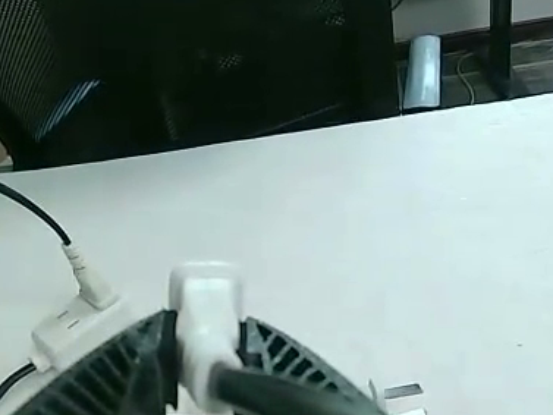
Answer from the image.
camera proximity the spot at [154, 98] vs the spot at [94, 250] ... the spot at [94, 250]
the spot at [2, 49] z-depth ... 62.3 centimetres
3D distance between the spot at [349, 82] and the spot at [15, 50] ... 31.9 centimetres
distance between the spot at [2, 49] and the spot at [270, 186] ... 34.7 centimetres
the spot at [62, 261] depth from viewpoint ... 40.5 centimetres
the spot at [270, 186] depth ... 43.6 centimetres
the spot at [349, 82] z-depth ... 63.1 centimetres
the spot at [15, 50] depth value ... 62.5 centimetres
